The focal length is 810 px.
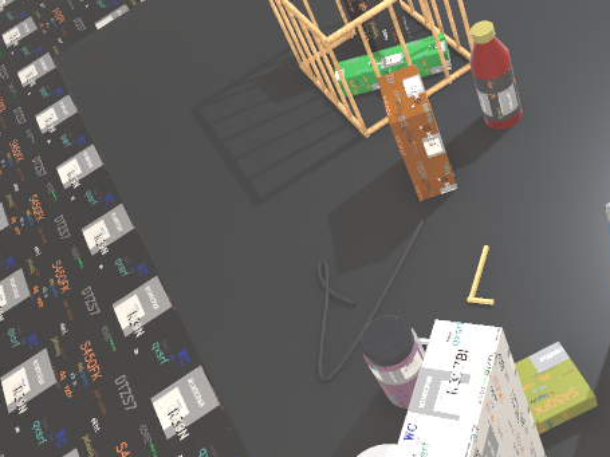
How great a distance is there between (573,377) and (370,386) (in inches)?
9.51

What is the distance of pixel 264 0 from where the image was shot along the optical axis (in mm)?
1612

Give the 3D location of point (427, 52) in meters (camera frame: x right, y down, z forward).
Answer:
(0.191, -0.275, 1.275)

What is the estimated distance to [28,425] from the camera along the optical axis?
2.288 metres

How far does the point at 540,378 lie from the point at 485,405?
0.305 meters

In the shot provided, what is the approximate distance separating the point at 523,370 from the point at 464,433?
0.334m

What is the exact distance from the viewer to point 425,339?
0.991 metres

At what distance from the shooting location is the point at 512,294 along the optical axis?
3.263ft

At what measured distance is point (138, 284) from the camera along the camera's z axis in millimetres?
2479

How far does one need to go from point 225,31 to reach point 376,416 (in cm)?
91.0

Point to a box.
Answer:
(554,387)

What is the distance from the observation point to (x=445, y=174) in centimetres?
110.9

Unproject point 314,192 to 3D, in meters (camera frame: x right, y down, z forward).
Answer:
(0.014, -0.055, 1.230)

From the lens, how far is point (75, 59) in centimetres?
173.5

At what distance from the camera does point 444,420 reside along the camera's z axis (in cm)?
60.2
